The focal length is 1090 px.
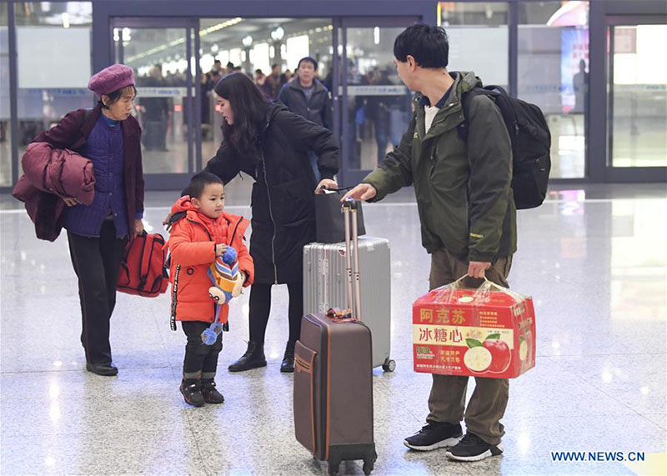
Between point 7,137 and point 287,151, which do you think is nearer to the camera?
point 287,151

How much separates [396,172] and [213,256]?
3.45ft

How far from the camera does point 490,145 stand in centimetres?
436

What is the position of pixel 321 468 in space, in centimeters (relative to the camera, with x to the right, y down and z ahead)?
(-5, 96, 451)

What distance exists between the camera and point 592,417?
5227mm

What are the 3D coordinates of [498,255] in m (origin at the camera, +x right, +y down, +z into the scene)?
(0.69, 0.07, 4.55)

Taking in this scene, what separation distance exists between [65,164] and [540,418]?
2.85 metres

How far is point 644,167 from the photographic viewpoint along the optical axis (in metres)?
19.1

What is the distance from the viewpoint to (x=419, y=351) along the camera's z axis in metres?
4.47

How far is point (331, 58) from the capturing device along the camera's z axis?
734 inches

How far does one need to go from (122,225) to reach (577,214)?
8676mm

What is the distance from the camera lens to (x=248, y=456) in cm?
470

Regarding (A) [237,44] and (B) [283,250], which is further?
(A) [237,44]

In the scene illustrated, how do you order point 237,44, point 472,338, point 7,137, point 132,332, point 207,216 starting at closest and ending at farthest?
point 472,338, point 207,216, point 132,332, point 7,137, point 237,44

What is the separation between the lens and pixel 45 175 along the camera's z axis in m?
5.95

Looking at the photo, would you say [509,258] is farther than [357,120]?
No

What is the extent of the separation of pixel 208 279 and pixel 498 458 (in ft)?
5.62

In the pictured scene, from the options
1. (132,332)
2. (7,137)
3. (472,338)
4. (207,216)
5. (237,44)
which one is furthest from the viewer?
(237,44)

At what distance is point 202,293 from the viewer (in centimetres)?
543

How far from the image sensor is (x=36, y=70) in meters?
17.3

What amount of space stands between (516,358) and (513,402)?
49.8 inches

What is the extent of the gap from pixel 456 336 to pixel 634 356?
2.45 metres

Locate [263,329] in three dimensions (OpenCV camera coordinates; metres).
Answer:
(-0.41, 0.54, 6.37)
